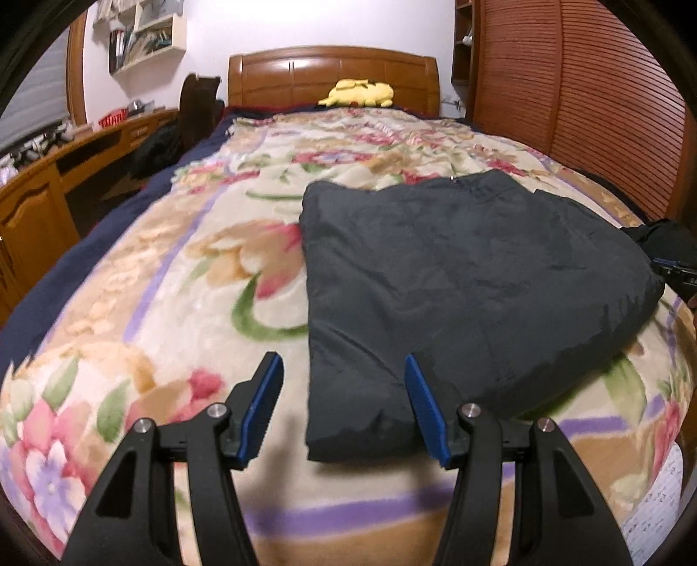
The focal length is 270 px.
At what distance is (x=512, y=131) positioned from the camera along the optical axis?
3.482 feet

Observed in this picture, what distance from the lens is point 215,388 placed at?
0.507 feet

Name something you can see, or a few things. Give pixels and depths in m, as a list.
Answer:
- wooden headboard [333,81]: 1.367 m

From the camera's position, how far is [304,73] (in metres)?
1.317

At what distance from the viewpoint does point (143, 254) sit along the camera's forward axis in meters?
0.285

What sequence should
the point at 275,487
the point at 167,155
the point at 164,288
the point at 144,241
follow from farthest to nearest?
the point at 167,155
the point at 144,241
the point at 164,288
the point at 275,487

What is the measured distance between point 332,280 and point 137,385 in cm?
17.0

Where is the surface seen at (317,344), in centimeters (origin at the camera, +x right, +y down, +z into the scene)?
(-1.6, 3.1, 15.1)

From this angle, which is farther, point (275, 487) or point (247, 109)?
point (247, 109)

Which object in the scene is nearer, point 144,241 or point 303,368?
point 303,368

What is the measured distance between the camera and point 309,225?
243 millimetres

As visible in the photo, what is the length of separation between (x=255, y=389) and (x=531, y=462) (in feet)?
0.308

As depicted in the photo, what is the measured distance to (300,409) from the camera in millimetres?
149

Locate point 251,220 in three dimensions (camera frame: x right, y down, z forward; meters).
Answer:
(-0.126, -0.093, 0.335)

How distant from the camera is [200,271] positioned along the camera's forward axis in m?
0.254

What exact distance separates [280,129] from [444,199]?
104.0cm

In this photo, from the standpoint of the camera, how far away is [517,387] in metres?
0.118

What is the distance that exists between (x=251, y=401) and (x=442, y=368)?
3.90 inches
